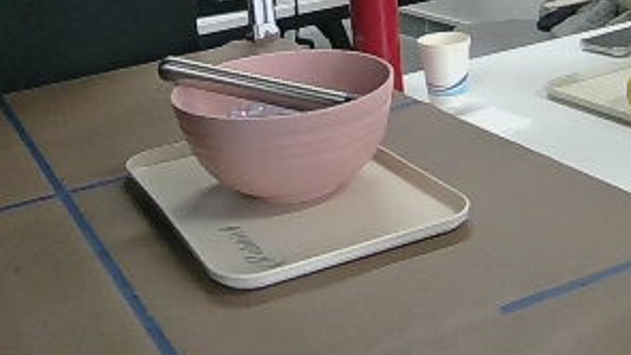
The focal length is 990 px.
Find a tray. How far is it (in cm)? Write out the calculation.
Pixel: (251, 242)
Endpoints: (164, 215), (464, 221)
Span in pixels = √((464 − 164)² + (221 − 215)²) = 300 px
Real span ≈ 25.3 cm
Distance from the camera = focal length × real span / span in pixels = 990 × 25.3 / 300 = 83.5 cm
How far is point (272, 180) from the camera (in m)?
0.81
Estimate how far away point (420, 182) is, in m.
0.84
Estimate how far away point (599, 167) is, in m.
1.10
